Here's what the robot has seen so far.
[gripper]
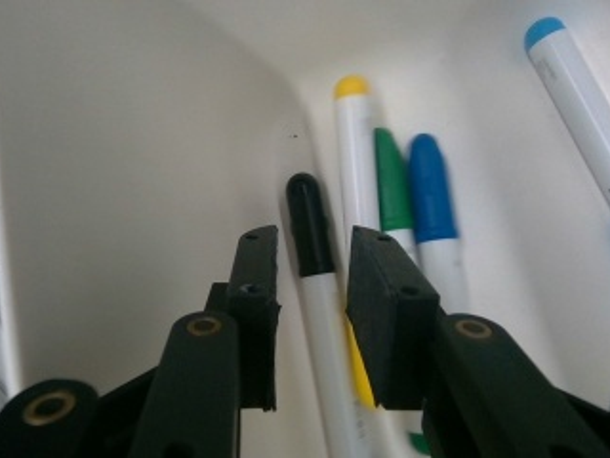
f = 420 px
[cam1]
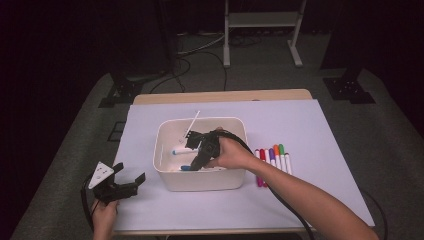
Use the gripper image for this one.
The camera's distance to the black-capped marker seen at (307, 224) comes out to 182 mm.
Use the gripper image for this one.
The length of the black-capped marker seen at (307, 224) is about 46 mm.
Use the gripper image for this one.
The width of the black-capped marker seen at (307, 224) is 15 mm.
